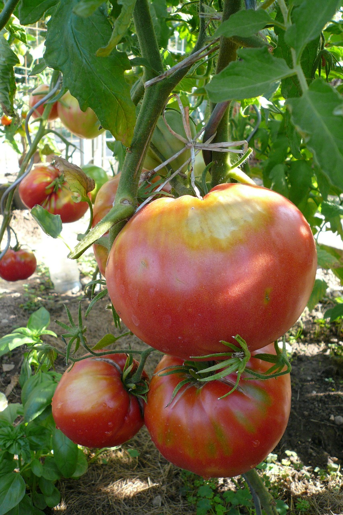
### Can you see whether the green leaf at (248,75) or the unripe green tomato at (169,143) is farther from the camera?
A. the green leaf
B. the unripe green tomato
B

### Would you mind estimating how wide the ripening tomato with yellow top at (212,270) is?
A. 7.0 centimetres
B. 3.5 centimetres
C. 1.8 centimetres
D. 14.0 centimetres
D

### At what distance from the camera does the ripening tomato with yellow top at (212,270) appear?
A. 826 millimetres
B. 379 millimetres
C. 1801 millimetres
B

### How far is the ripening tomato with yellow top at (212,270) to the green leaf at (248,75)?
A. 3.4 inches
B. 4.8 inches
B

